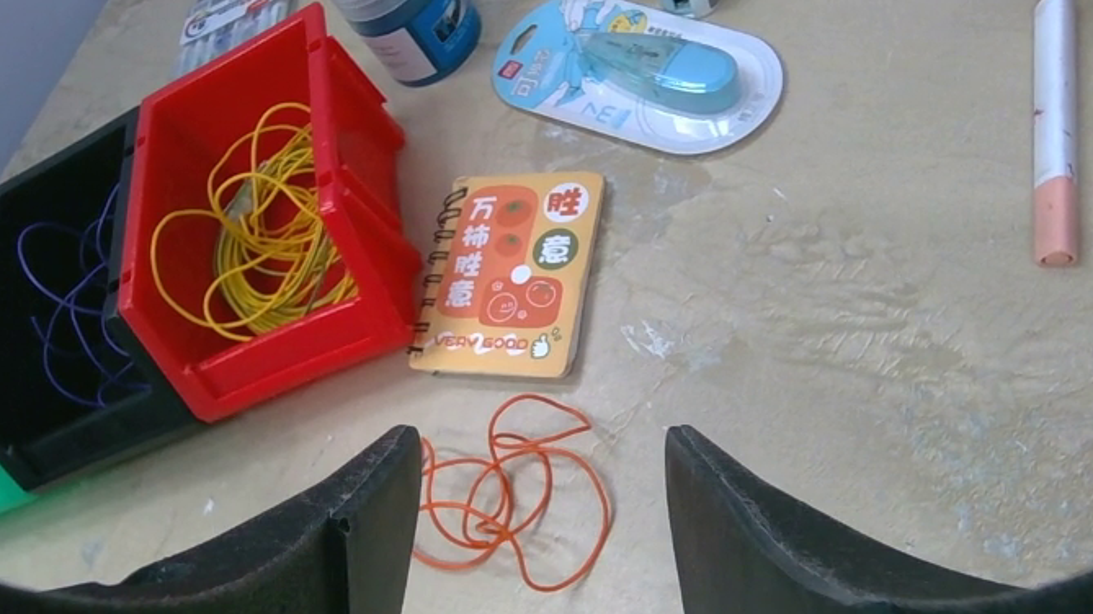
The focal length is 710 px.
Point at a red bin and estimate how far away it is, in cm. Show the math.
Position in the image: (293, 69)
Endpoints: (119, 309), (397, 153)
Size in the image = sqrt((397 - 119)**2 + (309 - 153)**2) = 319 px
True size ~ 16.4 cm
Depth = focal length * true size / size in the image = 710 * 16.4 / 319 = 36.5 cm
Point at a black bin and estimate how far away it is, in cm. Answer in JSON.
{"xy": [61, 395], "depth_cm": 39.9}
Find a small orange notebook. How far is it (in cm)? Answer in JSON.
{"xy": [518, 221], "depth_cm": 34.0}
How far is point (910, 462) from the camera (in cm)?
24.4
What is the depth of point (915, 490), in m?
0.240
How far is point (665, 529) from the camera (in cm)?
26.9
